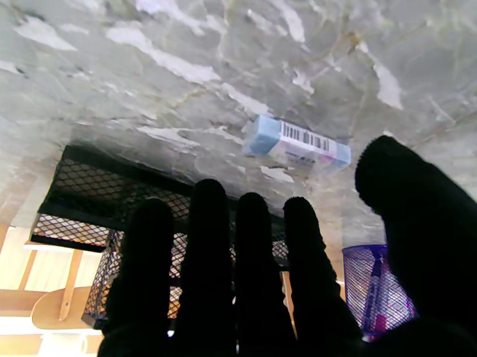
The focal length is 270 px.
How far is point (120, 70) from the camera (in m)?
0.101
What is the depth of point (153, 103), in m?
0.117
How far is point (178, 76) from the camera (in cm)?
10.2
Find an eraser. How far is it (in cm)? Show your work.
Pixel: (299, 148)
Edge pixels: (248, 132), (350, 161)
Span in the image = √((350 − 248)² + (161 − 132)²) = 106 px
True span ≈ 5.1 cm
Distance from the camera = focal length × true span / span in the image = 270 × 5.1 / 106 = 13.0 cm
